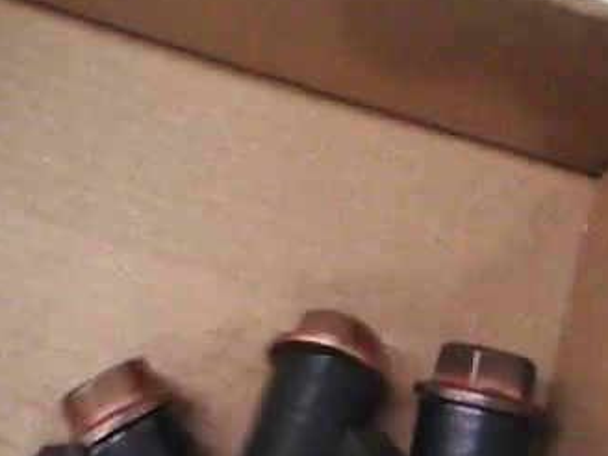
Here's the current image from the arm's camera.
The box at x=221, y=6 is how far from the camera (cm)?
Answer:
14.3 cm
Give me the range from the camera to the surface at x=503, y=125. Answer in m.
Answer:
0.154 m
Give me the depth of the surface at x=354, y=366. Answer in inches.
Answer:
5.5 in
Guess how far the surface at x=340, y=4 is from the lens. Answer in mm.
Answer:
132 mm
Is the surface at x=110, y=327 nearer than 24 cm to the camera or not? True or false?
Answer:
true
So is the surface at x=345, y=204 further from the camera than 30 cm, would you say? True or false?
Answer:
false
